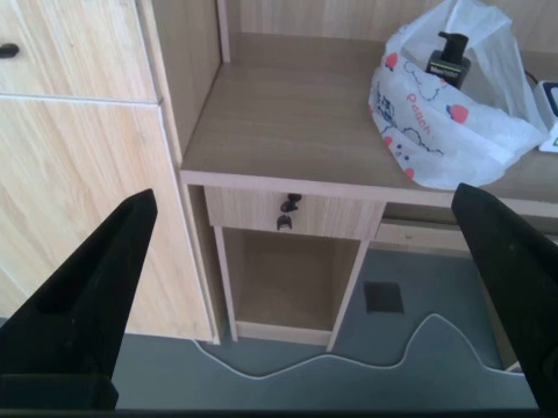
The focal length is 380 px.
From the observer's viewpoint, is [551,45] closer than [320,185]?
No

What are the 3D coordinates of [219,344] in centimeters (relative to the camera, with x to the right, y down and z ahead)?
(-15.9, 35.9, 99.4)

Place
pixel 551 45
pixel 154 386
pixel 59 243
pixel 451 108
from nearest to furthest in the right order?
pixel 451 108, pixel 59 243, pixel 551 45, pixel 154 386

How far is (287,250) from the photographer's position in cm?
106.5

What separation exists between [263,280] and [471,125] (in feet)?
2.17

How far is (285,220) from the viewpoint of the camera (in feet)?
1.91

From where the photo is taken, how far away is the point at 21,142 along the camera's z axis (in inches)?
20.19

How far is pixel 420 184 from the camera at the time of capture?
1.759ft

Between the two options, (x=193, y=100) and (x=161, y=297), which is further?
(x=161, y=297)

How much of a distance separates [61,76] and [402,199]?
18.20 inches

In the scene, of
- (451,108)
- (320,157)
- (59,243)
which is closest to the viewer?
(451,108)

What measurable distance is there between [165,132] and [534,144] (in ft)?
1.55

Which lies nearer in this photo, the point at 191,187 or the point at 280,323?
the point at 191,187

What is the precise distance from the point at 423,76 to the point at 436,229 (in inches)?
9.23

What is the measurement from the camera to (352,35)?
2.581ft

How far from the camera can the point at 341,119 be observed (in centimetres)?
62.7

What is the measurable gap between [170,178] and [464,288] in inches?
37.27

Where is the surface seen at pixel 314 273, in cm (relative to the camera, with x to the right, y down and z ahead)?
(9.4, 17.6, 102.9)

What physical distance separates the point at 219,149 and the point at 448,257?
2.970 feet

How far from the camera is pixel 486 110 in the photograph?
48.4 cm

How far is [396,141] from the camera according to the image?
56.3 centimetres

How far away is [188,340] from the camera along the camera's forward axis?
1.00m

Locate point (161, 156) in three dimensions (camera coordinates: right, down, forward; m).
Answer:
(-0.162, -0.071, 0.518)
